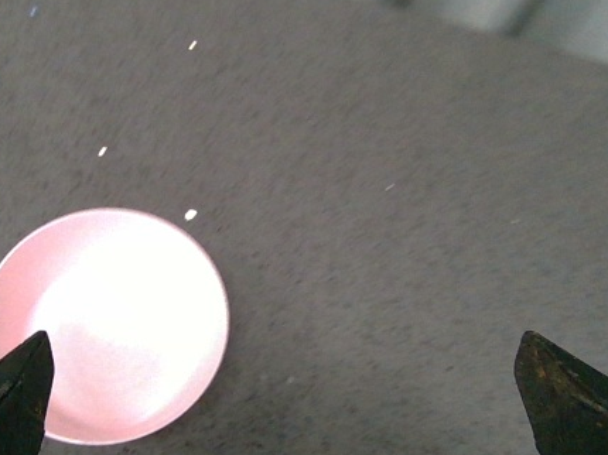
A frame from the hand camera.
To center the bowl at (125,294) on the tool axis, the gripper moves 69 millimetres left and 135 millimetres down.
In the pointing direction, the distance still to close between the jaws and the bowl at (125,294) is 190 millimetres.
